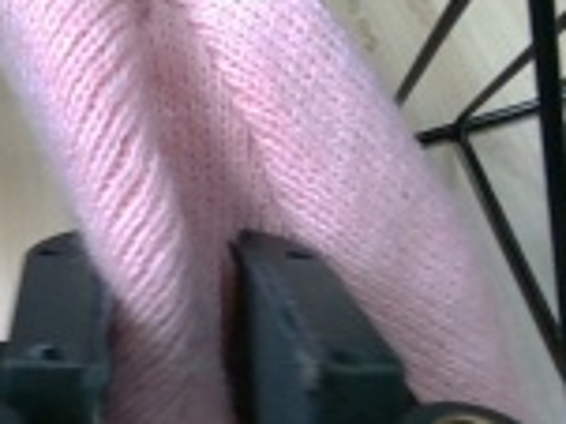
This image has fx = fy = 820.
1. Depth comparison between pixel 238,290 and pixel 519,257: which is farther?
pixel 519,257
2. distance from camera to pixel 316,234 (cm)? A rough figure will do.
11cm
3. From the camera's point of view, which is nearer: pixel 522,227 or pixel 260,144?
pixel 260,144
